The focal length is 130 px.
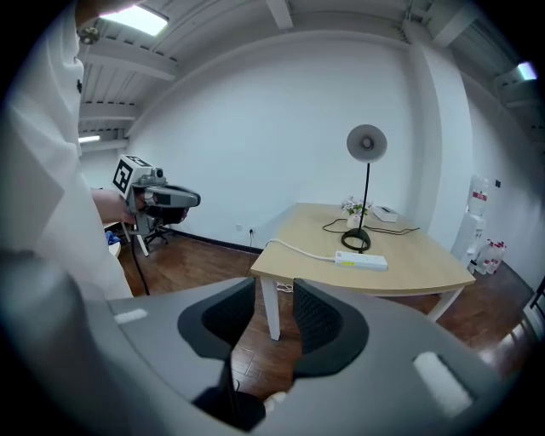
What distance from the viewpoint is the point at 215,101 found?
1138 millimetres

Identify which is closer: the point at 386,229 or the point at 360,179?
the point at 386,229

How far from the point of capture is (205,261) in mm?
1567

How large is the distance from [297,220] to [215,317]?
793 millimetres

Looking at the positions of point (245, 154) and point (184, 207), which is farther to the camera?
point (245, 154)

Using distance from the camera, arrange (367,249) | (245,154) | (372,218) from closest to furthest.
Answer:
1. (367,249)
2. (372,218)
3. (245,154)

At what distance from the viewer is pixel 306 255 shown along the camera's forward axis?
1.643 ft

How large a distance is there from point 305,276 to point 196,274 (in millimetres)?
1483

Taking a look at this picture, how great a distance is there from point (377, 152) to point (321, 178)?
730mm

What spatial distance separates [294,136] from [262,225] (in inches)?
38.77

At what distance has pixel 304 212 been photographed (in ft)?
3.18

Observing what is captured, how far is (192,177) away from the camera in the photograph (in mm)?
1619

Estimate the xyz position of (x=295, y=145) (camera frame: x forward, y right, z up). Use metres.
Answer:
(1.063, 0.204, 0.635)

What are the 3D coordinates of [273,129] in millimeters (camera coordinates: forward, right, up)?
(1077, 5, 807)

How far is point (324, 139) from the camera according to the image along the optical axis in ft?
3.17

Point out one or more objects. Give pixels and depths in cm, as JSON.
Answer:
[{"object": "lamp", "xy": [367, 143], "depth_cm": 37.2}]

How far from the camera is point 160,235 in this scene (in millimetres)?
2085

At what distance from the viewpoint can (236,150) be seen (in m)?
1.27
